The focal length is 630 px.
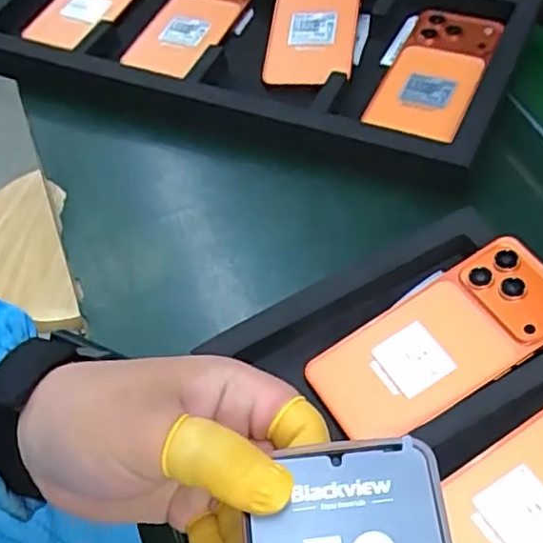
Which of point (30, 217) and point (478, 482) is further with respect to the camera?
point (30, 217)

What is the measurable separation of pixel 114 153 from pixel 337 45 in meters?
0.210

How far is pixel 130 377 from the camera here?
0.255 meters

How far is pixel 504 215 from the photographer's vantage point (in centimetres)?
45.5

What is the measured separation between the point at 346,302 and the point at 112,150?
0.270 metres

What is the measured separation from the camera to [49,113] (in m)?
0.608

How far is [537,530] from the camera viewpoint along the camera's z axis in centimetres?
31.3

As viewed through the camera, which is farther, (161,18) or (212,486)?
(161,18)

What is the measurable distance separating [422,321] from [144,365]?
200 millimetres

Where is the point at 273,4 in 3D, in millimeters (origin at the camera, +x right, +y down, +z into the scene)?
(3, -240, 631)

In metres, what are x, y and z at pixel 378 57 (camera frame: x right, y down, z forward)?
(0.096, -0.185, 0.599)

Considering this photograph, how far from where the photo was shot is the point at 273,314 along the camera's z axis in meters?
0.408

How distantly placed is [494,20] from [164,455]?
1.683 ft

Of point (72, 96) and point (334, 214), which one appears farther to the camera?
point (72, 96)

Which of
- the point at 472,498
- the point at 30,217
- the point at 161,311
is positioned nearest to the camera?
the point at 472,498

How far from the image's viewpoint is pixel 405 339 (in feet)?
1.279

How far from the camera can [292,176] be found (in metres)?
0.506

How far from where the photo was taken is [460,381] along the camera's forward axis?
0.369 meters

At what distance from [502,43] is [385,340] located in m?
0.315

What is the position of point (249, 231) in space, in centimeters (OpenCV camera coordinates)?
(-1.6, -2.8, 48.8)

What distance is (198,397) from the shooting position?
0.829ft

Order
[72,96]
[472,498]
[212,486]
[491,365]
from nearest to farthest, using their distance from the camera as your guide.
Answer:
[212,486] → [472,498] → [491,365] → [72,96]

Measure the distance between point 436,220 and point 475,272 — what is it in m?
0.054
